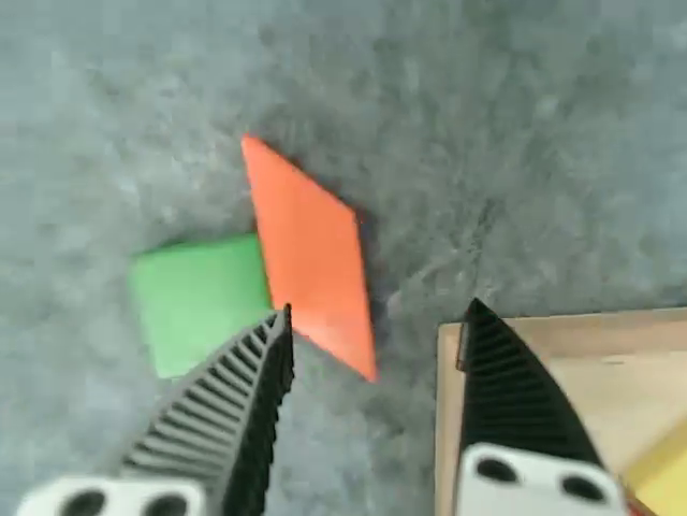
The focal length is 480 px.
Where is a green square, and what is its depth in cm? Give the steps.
Location: (199, 300)
Edge pixels: (140, 320), (266, 289)
Span in the image = sqrt((266 - 140)^2 + (320 - 289)^2) = 130 px
Real span: about 3.6 cm
Distance from the camera = focal length * real span / span in the image = 480 * 3.6 / 130 = 13.3 cm
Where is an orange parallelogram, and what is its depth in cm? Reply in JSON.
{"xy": [310, 252], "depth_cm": 12.8}
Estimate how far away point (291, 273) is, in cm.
12.9
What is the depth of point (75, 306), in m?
0.14
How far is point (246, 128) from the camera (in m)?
0.13
